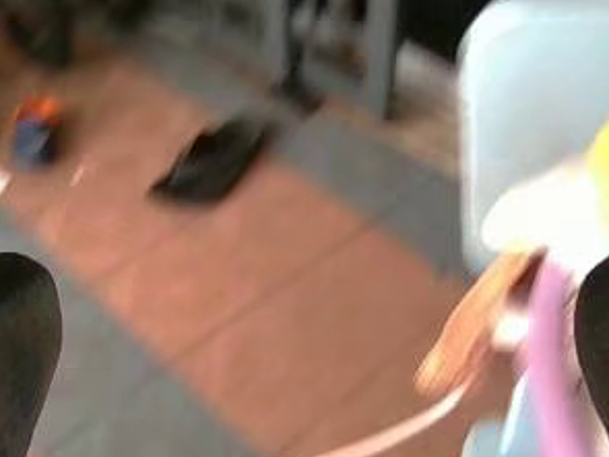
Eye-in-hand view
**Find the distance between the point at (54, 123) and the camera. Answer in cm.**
approximately 129.2 centimetres

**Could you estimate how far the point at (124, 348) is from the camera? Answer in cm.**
approximately 104.6 centimetres

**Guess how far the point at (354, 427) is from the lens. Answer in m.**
approximately 0.974 metres

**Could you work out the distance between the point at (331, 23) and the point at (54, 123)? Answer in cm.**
approximately 45.6 centimetres

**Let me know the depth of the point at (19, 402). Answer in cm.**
approximately 8.9 centimetres

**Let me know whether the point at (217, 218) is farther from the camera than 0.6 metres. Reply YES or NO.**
YES

